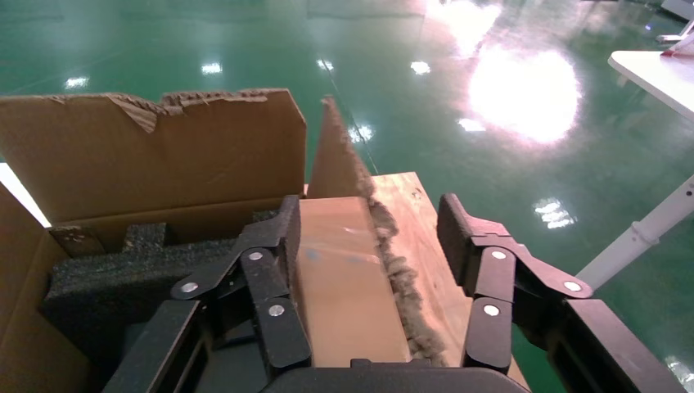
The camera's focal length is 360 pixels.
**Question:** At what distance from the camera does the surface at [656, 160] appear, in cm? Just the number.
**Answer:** 192.8

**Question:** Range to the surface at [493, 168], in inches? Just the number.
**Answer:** 67.3

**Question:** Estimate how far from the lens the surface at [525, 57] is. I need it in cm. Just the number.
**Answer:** 250.4

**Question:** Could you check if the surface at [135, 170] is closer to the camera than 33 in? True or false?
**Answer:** True.

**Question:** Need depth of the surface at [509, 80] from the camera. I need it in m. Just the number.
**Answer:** 2.259

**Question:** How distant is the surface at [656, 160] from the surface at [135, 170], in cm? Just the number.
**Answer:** 246.8

